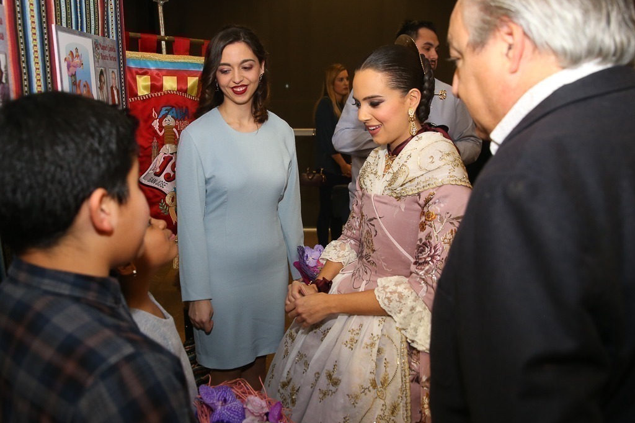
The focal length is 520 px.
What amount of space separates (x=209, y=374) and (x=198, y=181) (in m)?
0.79

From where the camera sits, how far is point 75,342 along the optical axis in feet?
2.21

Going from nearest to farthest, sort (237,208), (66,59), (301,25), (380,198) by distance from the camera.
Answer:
(66,59) → (380,198) → (237,208) → (301,25)

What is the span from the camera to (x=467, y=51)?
0.91 m

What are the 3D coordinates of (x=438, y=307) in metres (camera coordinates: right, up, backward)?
(0.20, -0.16, -0.87)

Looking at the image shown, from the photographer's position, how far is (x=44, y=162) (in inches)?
26.9

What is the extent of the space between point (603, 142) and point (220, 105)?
1.63 metres

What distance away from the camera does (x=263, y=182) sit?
202 cm

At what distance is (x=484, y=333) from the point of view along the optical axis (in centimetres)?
75

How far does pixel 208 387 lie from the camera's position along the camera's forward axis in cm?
130

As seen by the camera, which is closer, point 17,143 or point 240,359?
point 17,143

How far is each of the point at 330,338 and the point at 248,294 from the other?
48cm

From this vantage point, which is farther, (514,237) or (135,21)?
(135,21)

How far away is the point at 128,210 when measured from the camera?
2.58 feet

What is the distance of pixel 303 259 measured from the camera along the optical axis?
198 cm

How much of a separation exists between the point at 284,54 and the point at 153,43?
286 centimetres

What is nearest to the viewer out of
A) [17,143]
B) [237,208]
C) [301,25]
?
[17,143]

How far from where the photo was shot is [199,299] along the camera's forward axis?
6.54 ft

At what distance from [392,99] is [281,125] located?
673mm

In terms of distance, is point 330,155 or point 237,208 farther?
point 330,155

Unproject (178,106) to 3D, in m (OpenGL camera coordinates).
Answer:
(-0.75, 0.56, -2.78)

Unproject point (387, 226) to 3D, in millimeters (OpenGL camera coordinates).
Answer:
(219, -47, -1649)

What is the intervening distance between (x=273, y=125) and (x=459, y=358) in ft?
4.94
